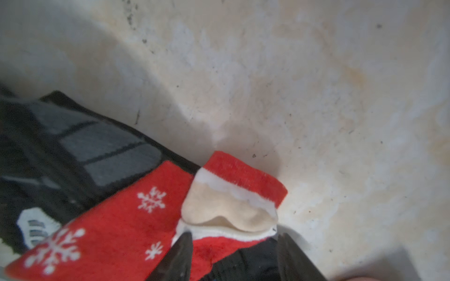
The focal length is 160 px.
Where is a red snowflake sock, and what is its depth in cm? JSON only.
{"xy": [235, 197], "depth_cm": 9.2}
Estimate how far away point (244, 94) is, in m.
0.094
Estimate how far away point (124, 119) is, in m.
0.100
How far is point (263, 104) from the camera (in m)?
0.096
